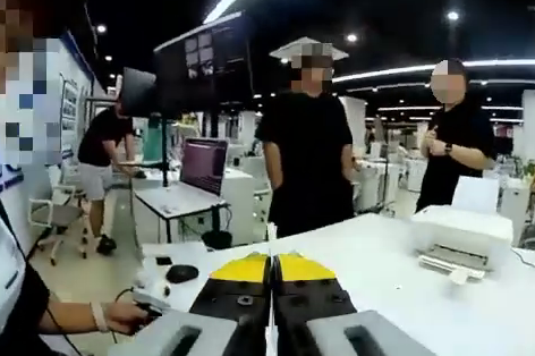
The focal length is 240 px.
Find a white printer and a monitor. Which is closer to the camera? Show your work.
White printer: pixel (464, 232), depth ≈ 56.8 cm
Monitor: pixel (201, 169), depth ≈ 99.4 cm
Depths: 56.8 < 99.4
Closer: white printer
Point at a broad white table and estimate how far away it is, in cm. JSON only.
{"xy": [384, 280], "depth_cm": 57.1}
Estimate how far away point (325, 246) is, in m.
0.836
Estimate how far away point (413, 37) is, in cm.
285.9
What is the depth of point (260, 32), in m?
3.380
